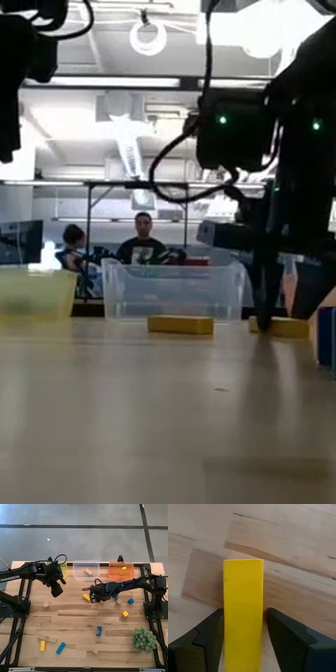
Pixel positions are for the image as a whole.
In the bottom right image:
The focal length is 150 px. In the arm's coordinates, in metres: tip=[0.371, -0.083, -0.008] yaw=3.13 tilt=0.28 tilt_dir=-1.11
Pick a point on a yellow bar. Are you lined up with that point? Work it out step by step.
Yellow bar: at (243, 611)
Spot straight below the gripper: (247, 613)
Offset right in the image ~ -0.003 m
Offset up in the image ~ 0.006 m
Image right, in the arm's axes = (cos(yaw), sin(yaw)) = (cos(3.13), sin(3.13)) = (-1.000, 0.012)
Image up, in the arm's axes = (-sin(yaw), cos(yaw)) = (-0.012, -1.000)
Move = offset right * image right + offset up * image up = -0.003 * (-1.000, 0.012) + 0.006 * (-0.012, -1.000) = (0.003, -0.006) m
New position = tip + move = (0.371, -0.083) + (0.003, -0.006) = (0.374, -0.089) m
Distance to move = sqrt(0.003**2 + (-0.006)**2) = 0.007 m
Lined up (within 0.02 m)? 0.007 < 0.02, so yes
